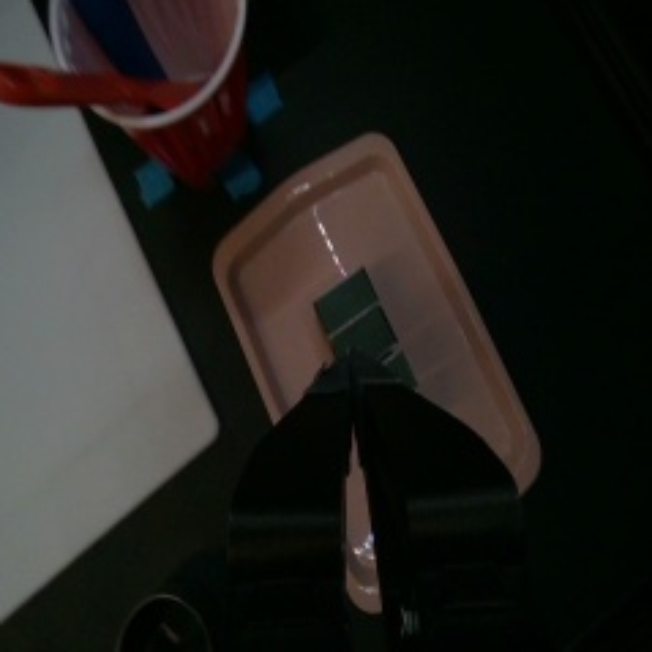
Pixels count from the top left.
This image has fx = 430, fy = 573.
Relative to the camera, point (244, 416) sits at a depth of 12 in.
Looking through the camera, the tray at (263, 249) is about 13 in away.
Comparing point (631, 75) with point (4, 555), the object at greater depth is point (631, 75).
The distance from the tray at (263, 249) to point (617, 312) is 11 in.
The actual distance between point (4, 555) and point (170, 165) is close to 9 in.
The direct distance between point (604, 555) and point (244, 416) works out to 10 in.
The depth of point (617, 312) is 12 in.
By my estimate, point (546, 331) is 12 in from the camera.
